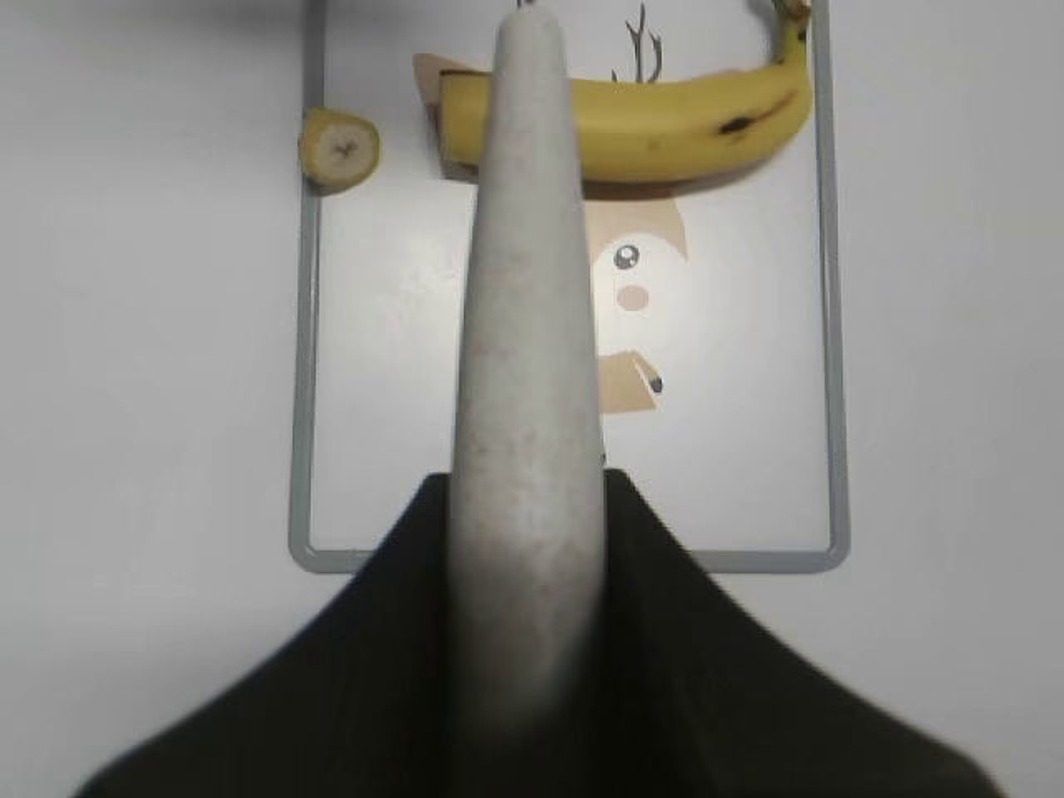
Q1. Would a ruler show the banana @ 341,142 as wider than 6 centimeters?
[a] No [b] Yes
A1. a

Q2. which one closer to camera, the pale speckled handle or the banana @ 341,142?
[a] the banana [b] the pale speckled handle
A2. b

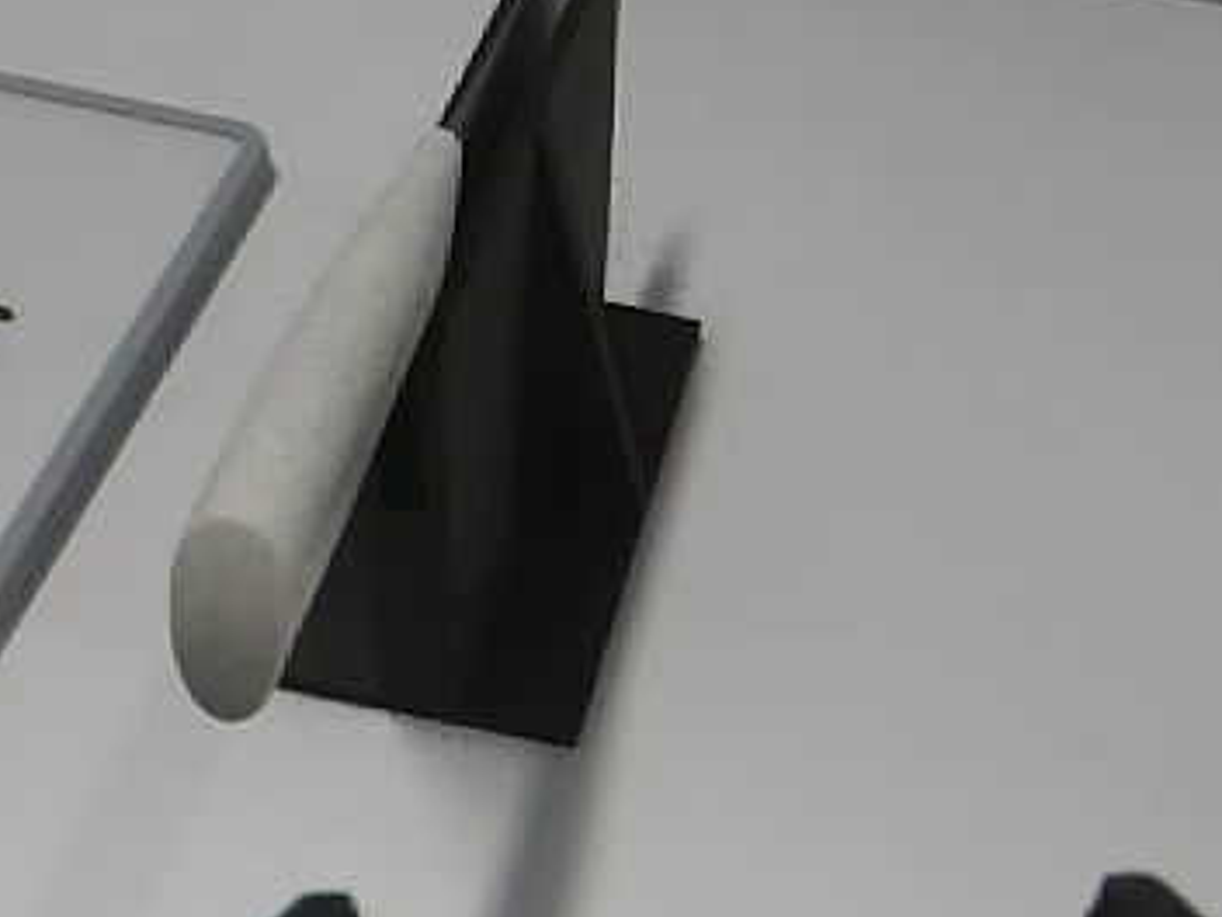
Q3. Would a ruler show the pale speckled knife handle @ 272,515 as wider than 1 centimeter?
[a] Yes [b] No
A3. a

